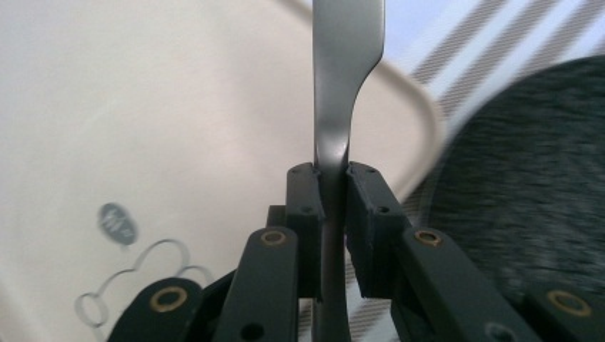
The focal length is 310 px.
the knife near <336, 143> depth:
10 centimetres
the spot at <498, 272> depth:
15 centimetres
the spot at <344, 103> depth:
10 centimetres
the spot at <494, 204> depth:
15 centimetres
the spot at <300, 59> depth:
20 centimetres
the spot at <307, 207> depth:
8 centimetres
